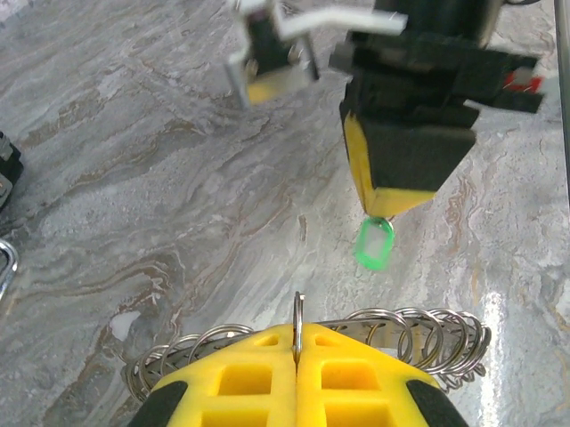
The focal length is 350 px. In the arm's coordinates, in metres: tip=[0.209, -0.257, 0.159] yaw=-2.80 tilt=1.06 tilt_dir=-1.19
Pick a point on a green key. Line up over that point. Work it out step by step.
Green key: pixel (374, 245)
Where the gripper would land: (311, 408)
Offset right in the image ≈ 0.045 m
Offset up in the image ≈ 0.092 m
Image right, in the arm's axes = (cos(yaw), sin(yaw)) = (cos(-2.80), sin(-2.80)) = (-0.942, -0.335)
Image up, in the arm's axes = (-sin(yaw), cos(yaw)) = (0.335, -0.942)
Move = offset right × image right + offset up × image up = 0.045 × (-0.942, -0.335) + 0.092 × (0.335, -0.942) = (-0.012, -0.102) m
New position = tip + move = (0.209, -0.257) + (-0.012, -0.102) = (0.197, -0.359) m
Distance to move = √((-0.012)² + (-0.102)²) = 0.103 m
Lined up already (within 0.02 m)? 0.103 ≥ 0.02, so no
